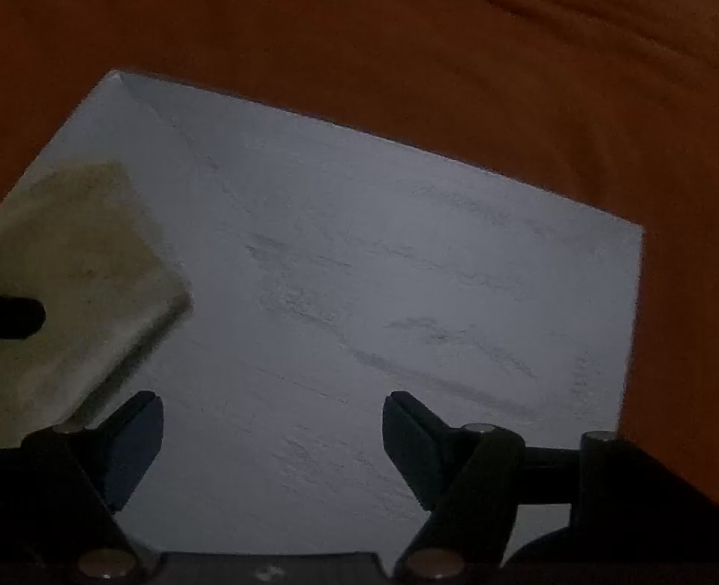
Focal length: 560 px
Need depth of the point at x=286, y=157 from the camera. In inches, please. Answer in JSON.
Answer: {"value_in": 11.9}
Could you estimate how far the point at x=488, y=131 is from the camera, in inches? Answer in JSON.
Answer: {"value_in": 13.5}
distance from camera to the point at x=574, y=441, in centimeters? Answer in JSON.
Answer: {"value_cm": 22.5}
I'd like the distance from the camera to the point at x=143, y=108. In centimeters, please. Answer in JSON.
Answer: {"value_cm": 32.2}
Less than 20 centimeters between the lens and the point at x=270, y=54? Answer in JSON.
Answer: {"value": false}
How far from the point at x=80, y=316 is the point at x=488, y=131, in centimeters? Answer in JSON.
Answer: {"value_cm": 26.5}
